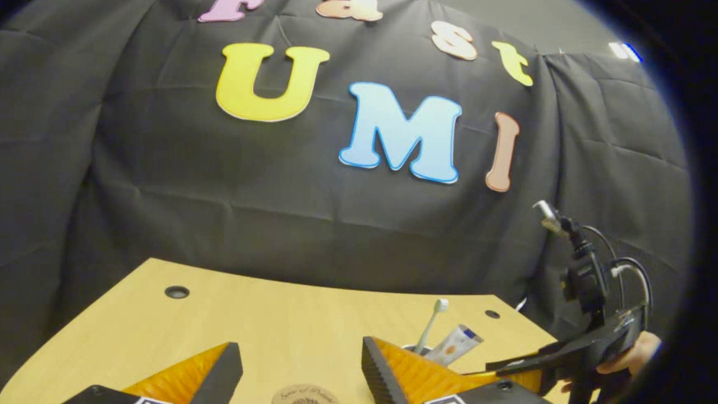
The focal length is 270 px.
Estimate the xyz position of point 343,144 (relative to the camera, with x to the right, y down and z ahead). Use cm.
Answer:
(-4.5, -21.6, 83.4)

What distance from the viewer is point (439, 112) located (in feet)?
2.935

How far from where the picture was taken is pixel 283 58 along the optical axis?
80.1cm

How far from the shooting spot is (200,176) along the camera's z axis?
72.3cm

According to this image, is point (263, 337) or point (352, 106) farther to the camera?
point (352, 106)

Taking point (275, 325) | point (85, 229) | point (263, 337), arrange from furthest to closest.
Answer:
point (85, 229)
point (275, 325)
point (263, 337)

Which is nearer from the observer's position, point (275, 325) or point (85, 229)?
point (275, 325)

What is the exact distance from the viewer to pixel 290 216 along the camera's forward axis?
800mm

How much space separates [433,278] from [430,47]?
41.36 inches

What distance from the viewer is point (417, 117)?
0.878 m

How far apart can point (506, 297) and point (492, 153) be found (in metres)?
0.718

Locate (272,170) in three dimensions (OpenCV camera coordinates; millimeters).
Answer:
(-270, -117, 784)

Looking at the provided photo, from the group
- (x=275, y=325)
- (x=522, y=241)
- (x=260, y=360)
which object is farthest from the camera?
(x=522, y=241)

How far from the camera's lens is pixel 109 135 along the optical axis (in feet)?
1.986

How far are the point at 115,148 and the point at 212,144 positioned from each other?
0.413 meters

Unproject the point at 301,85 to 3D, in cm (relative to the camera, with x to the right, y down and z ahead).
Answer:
(-17.8, -46.7, 81.3)

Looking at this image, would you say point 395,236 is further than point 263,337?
Yes

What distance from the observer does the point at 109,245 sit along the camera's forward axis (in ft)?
2.012

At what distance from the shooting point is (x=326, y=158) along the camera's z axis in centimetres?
82.3

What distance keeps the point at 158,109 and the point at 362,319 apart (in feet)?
3.348

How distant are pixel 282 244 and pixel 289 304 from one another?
0.882 feet

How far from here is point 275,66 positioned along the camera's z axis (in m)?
0.795

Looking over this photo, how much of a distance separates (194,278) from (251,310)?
0.205 metres
